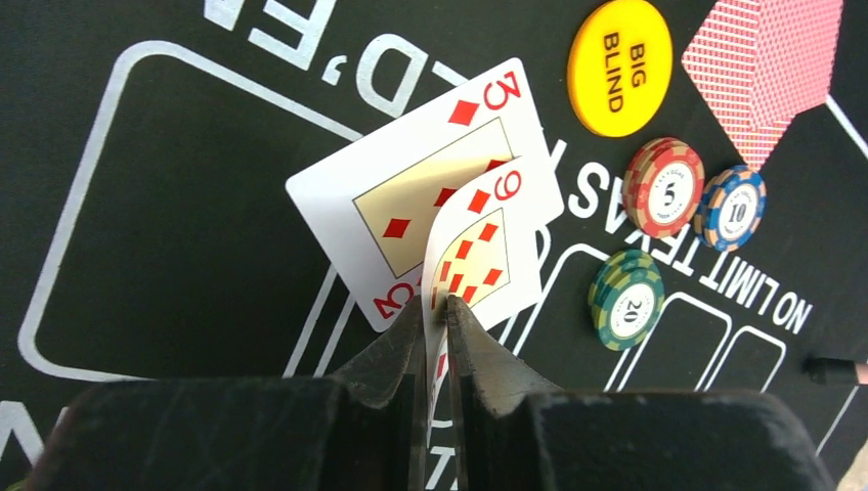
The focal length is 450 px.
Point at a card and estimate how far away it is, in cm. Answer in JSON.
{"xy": [369, 196], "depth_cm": 14.2}
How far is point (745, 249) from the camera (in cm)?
24.2
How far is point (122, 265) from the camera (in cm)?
11.8
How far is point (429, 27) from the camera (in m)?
0.133
